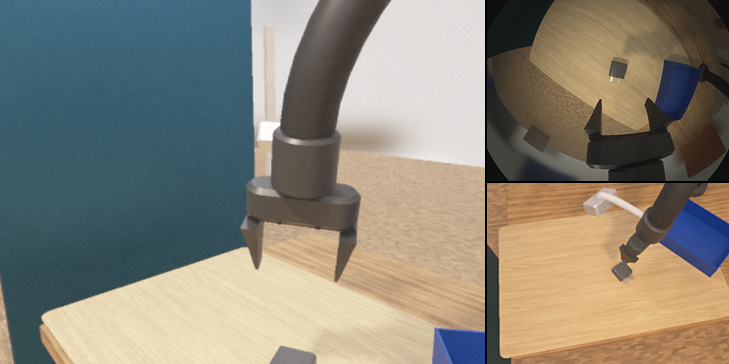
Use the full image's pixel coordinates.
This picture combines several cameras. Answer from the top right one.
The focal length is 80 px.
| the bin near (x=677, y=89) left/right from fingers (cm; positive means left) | -25 |
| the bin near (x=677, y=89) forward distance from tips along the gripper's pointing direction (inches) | 4 |
